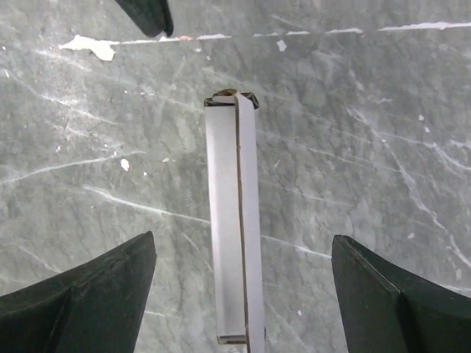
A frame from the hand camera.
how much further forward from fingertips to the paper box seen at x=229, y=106 Roughly 66 millimetres
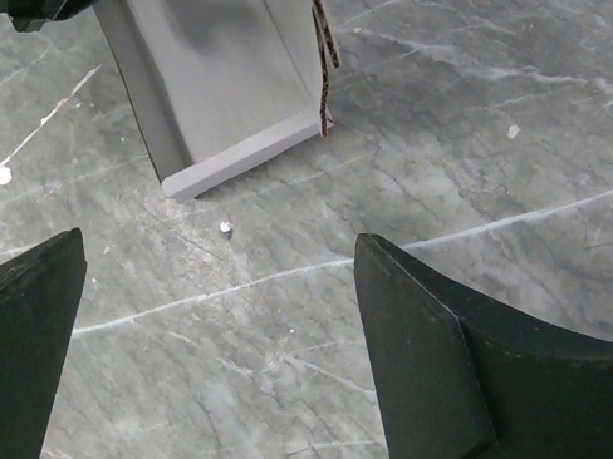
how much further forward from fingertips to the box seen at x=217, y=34 Roughly 147 millimetres
